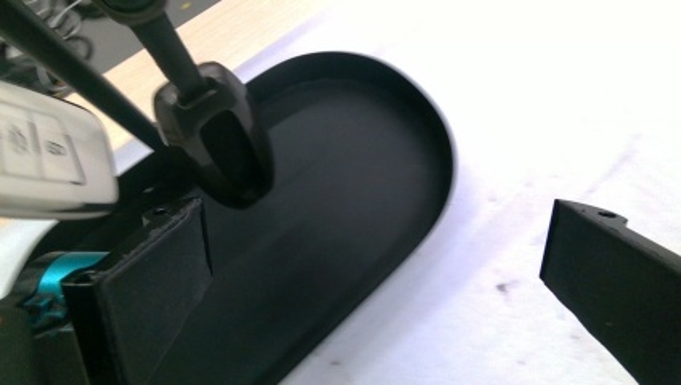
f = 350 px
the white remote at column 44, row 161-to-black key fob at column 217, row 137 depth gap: 3.8 centimeters
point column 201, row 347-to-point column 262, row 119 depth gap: 4.2 centimeters
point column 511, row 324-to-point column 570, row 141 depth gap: 3.6 centimeters
